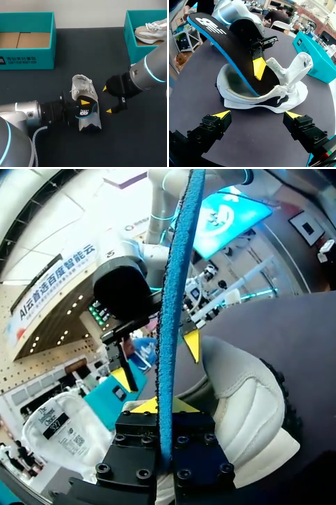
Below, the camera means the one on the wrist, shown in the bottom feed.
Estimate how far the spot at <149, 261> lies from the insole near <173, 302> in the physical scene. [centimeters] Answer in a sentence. Going straight from the insole near <173, 302> to the spot at <149, 261> covers 31.8 centimeters.
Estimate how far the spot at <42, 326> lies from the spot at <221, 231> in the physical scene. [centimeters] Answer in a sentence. Going straight from the spot at <221, 231> to the spot at <42, 326> covers 750.7 centimeters.
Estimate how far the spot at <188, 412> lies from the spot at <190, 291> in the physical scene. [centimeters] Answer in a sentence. Going straight from the spot at <190, 291> to the spot at <188, 412> covers 292.7 centimeters.
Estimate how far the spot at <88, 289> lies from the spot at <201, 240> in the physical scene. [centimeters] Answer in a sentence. Going straight from the spot at <201, 240> to the spot at <88, 289> covers 666.9 centimeters.
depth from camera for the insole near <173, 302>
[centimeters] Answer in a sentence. In this image, the depth of the insole near <173, 302> is roughly 5.4 centimeters.
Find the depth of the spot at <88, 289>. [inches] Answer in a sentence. From the viewpoint of this photo, the spot at <88, 289> is 244.0 inches away.
